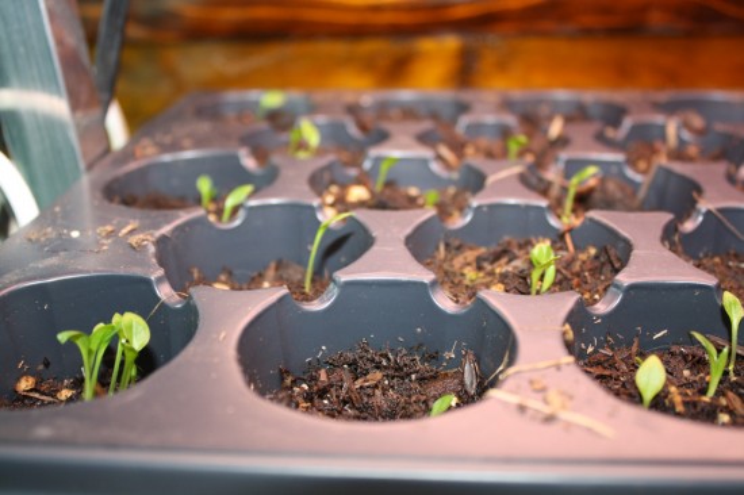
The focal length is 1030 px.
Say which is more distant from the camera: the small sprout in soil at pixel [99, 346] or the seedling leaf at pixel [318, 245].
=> the seedling leaf
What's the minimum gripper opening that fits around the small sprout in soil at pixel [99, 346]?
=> 14 mm
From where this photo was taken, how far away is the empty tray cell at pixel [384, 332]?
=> 200 mm
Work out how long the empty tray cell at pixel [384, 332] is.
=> 52 mm
